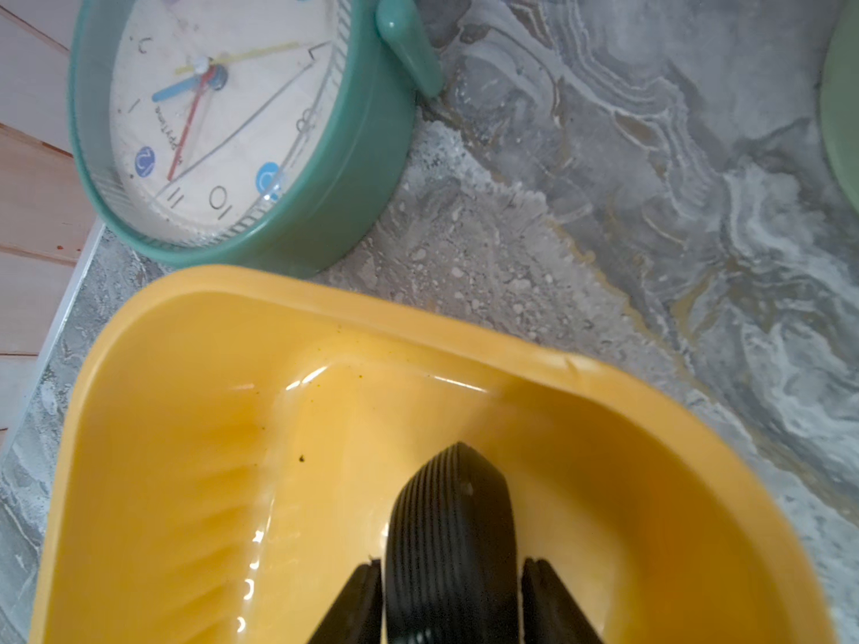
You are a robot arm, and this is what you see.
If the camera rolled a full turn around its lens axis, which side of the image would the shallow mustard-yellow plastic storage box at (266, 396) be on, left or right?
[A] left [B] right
[A]
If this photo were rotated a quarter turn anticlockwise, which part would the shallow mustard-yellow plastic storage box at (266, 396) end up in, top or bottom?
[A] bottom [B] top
[A]
